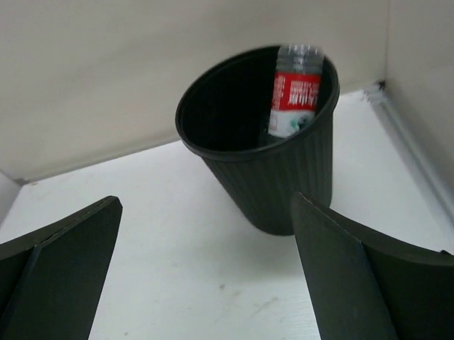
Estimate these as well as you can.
The TCP must translate sideways to align with the bottle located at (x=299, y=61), by 0.12 meters to the right.
The black bin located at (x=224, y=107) is located 0.41 meters from the end effector's fingertips.
The axial distance from the jaws to the bottle is 0.27 meters.
